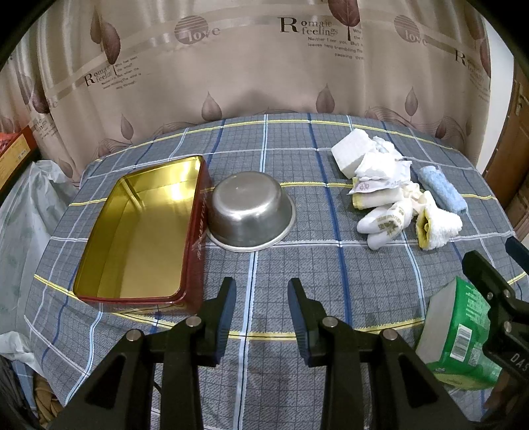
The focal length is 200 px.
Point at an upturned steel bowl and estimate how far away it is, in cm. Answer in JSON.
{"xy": [251, 212], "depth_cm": 23.3}
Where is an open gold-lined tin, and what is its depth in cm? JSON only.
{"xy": [138, 232], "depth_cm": 28.1}
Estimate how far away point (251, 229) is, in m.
0.238
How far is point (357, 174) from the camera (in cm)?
24.2
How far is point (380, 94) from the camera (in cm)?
37.7
